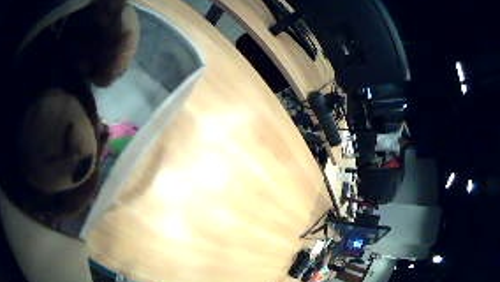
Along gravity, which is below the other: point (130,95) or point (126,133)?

Point (130,95)

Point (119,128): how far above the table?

5.8 cm

